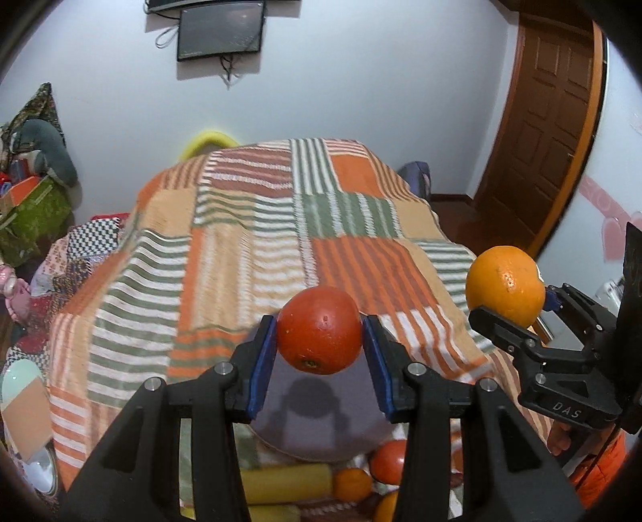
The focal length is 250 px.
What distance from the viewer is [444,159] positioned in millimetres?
1637

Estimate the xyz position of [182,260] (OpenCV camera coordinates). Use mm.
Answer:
(-219, 2, 345)

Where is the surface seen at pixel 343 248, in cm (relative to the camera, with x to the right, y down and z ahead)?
(3.6, -1.7, 41.8)

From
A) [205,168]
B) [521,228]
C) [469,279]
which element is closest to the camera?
[469,279]

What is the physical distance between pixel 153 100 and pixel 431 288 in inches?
53.40

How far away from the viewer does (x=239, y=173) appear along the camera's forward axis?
1.586 feet

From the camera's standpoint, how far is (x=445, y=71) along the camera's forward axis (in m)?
1.117

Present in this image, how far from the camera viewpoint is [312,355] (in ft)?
0.342

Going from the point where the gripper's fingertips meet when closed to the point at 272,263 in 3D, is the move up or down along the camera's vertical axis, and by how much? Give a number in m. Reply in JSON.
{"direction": "up", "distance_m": 0.028}

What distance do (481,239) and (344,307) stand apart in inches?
75.39

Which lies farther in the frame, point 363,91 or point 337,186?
point 363,91

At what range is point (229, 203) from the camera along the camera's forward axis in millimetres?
428

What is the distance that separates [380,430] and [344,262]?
25.9 cm

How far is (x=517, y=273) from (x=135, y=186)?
60.89 inches

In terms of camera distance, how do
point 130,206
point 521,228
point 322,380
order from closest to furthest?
point 322,380 < point 130,206 < point 521,228

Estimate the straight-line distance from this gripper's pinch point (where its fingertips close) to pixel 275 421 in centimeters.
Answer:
14.8

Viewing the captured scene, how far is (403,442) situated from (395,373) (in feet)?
0.544

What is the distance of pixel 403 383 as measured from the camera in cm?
7.2

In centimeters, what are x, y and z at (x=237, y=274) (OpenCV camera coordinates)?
(-11.8, 2.2, 33.1)

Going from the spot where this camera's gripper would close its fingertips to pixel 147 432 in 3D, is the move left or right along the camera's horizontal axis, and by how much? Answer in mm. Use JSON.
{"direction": "left", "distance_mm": 48}

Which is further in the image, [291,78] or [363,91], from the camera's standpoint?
[363,91]

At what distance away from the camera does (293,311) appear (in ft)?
0.368

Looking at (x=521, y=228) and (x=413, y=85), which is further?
(x=521, y=228)

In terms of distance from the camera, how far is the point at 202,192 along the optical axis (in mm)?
418

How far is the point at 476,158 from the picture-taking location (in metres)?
1.727

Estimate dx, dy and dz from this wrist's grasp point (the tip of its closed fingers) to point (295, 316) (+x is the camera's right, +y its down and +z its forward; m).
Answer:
(-0.012, -0.009, -0.021)

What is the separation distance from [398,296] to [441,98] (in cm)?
161.2
